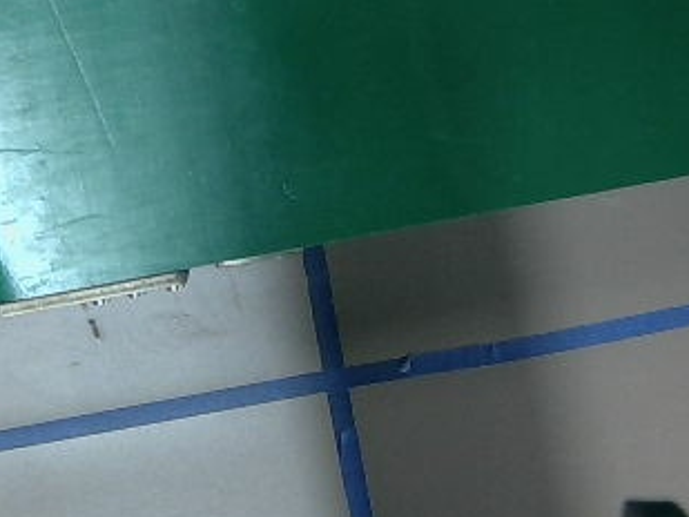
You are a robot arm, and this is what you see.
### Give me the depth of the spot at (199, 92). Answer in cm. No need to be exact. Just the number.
37

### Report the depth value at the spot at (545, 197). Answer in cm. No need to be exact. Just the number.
39

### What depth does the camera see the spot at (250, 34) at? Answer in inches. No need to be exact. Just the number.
14

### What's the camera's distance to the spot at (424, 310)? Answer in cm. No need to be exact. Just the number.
47

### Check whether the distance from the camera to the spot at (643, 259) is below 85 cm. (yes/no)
Yes

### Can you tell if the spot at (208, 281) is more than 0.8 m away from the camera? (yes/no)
No

